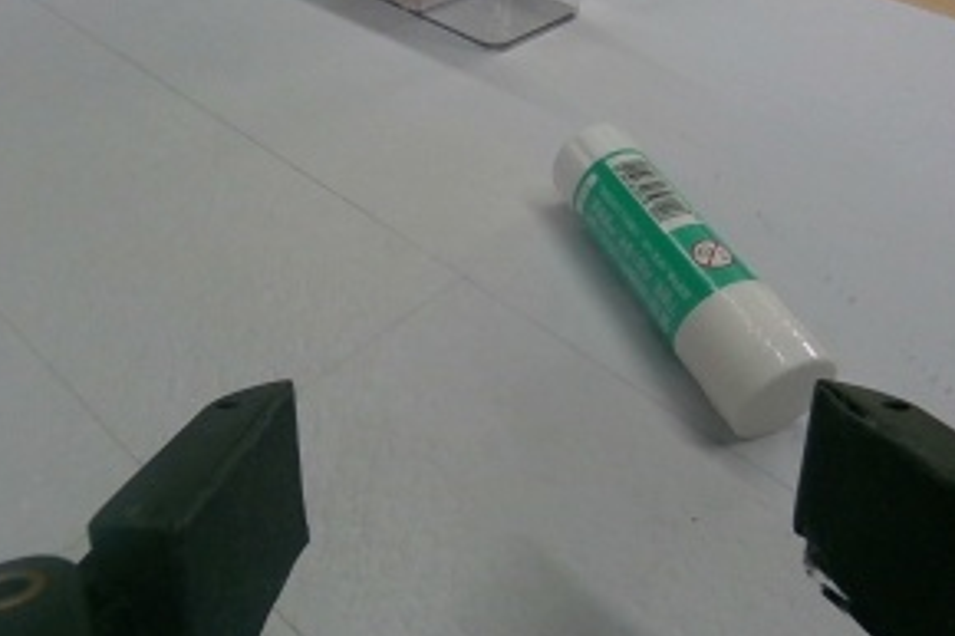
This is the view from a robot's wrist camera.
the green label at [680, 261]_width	22 mm
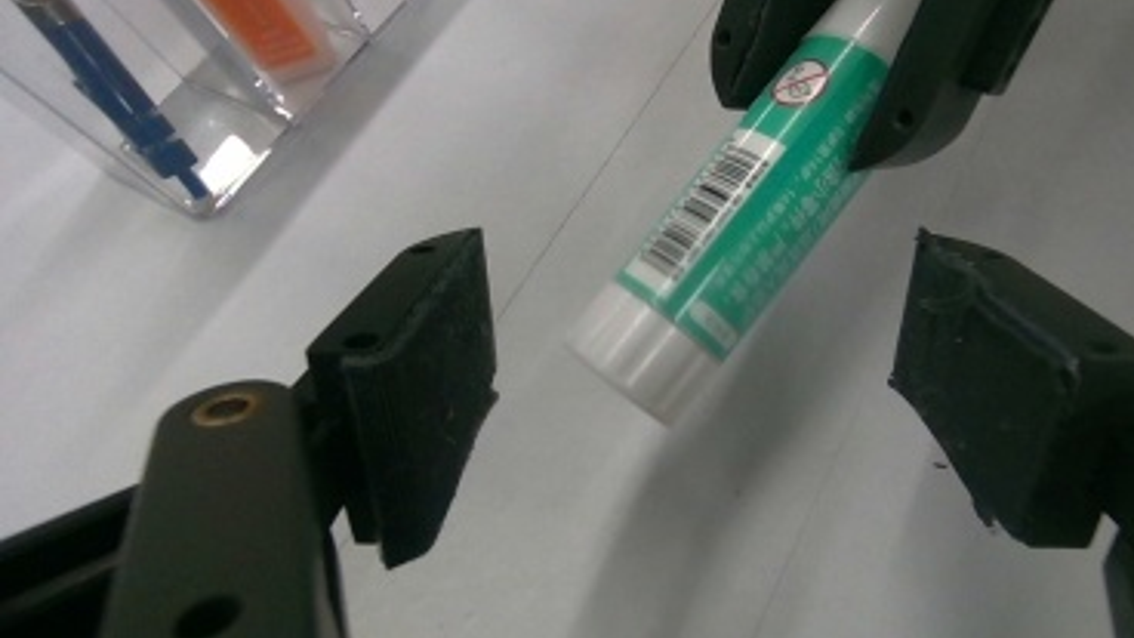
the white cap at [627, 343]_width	14 mm
